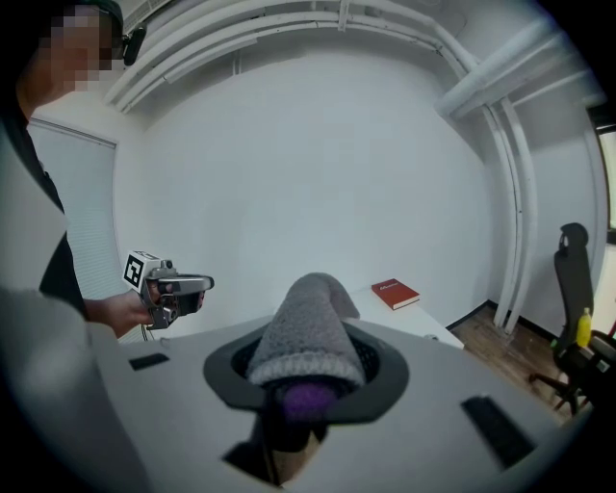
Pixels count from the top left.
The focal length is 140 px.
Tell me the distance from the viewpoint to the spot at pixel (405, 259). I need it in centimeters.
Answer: Around 86.1 centimetres.
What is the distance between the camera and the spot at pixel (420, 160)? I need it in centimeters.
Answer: Maybe 76.8 centimetres.
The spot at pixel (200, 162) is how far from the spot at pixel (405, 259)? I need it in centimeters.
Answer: Estimated: 155.6 centimetres.
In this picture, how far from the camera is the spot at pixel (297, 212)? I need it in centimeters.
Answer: Depth: 83.6 centimetres.
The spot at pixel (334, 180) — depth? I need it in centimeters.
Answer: The camera is 80.7 centimetres from the spot at pixel (334, 180).
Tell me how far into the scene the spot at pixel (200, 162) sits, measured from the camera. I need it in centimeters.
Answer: Its depth is about 79.7 centimetres.
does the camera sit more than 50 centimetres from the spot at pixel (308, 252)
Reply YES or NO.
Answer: YES
